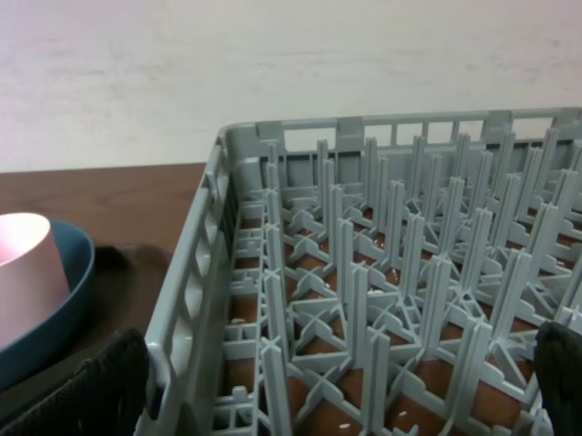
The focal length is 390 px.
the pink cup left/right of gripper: left
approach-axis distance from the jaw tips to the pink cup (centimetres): 13.8
